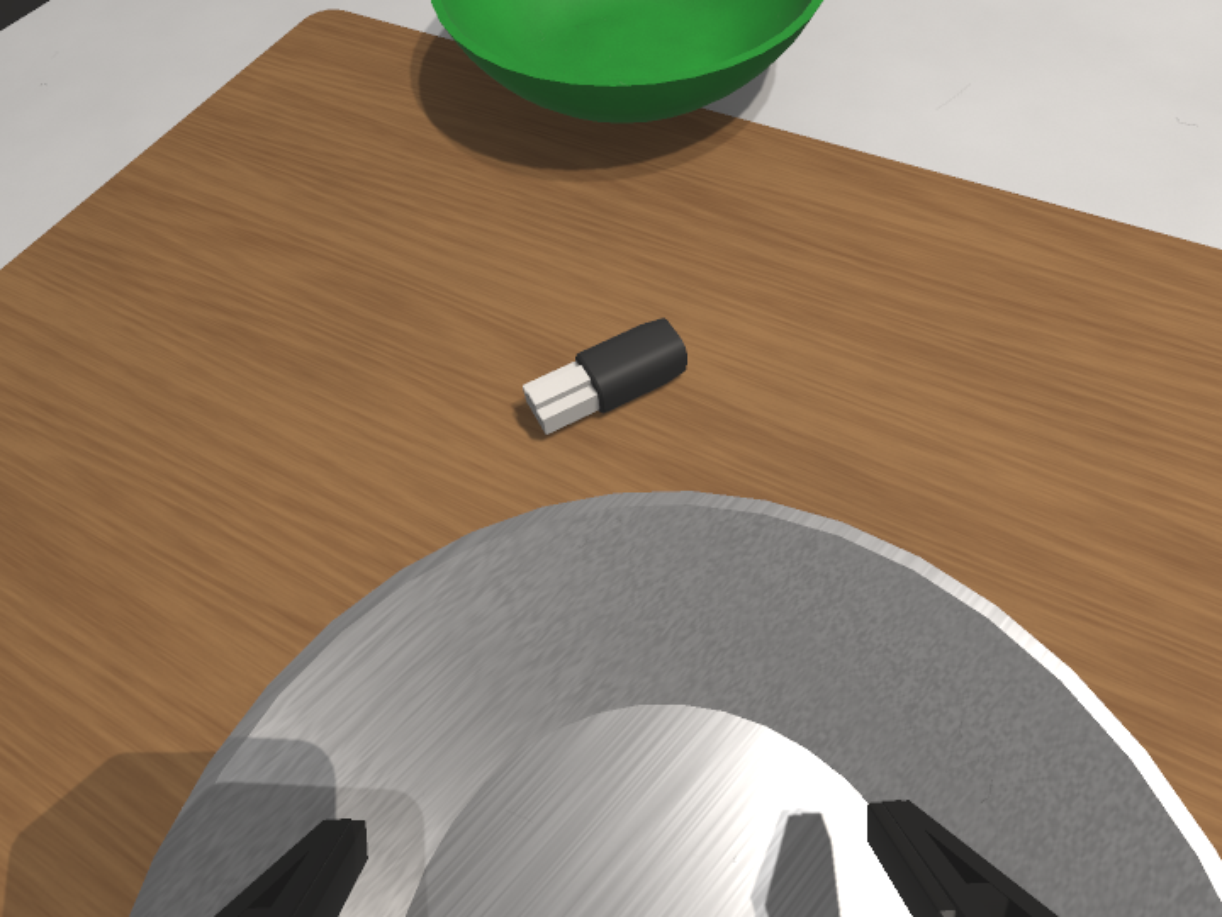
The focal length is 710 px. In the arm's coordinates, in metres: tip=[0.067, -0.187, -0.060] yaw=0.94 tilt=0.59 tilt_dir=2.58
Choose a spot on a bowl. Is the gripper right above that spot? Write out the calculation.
Bowl: at (623, 50)
Spot straight below the gripper: (623, 833)
Error right in the image ≈ 0.009 m
Error up in the image ≈ 0.242 m
Image right, in the arm's axes = (cos(yaw), sin(yaw)) = (cos(0.94), sin(0.94)) = (0.590, 0.808)
Image up, in the arm's axes = (-sin(yaw), cos(yaw)) = (-0.808, 0.590)
Move = error right × image right + error up × image up = 0.009 × (0.590, 0.808) + 0.242 × (-0.808, 0.590) = (-0.190, 0.150) m
Target = tip + move = (0.067, -0.187) + (-0.190, 0.150) = (-0.123, -0.037) m
Length of the move = √((-0.190)² + 0.150²) = 0.242 m
Lined up (within 0.02 m)? 0.242 ≥ 0.02, so no
